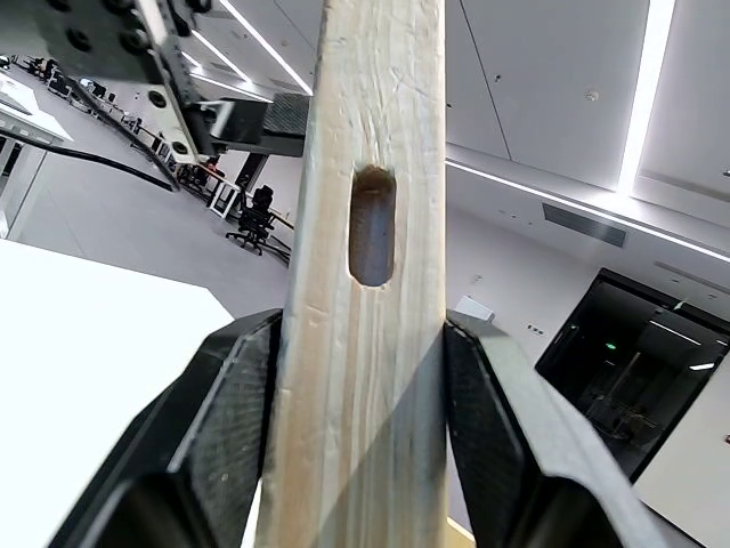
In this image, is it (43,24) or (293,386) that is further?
(43,24)

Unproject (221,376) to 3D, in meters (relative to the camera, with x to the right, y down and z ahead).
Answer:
(-0.026, 0.015, 0.063)

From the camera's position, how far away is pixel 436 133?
0.097 meters

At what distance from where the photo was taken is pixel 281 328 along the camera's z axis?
8.7cm

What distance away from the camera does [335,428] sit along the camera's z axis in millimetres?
77

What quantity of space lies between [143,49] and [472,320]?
15.3 centimetres

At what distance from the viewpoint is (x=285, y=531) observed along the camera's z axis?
0.071 metres

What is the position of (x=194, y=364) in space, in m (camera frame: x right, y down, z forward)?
(-0.032, 0.013, 0.066)

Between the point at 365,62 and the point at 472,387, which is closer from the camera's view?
the point at 472,387

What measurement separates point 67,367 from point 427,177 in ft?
1.545

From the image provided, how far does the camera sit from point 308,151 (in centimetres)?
9.4

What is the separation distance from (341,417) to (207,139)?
15.9cm

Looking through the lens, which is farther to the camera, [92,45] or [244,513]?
[92,45]

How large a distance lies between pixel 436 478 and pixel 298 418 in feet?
0.110

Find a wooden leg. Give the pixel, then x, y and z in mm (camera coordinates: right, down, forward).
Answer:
[365,399], at (1, 24, 79)

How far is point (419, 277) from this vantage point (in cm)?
8.7

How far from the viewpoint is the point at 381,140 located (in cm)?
9.6

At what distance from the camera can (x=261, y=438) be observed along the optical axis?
0.079 m
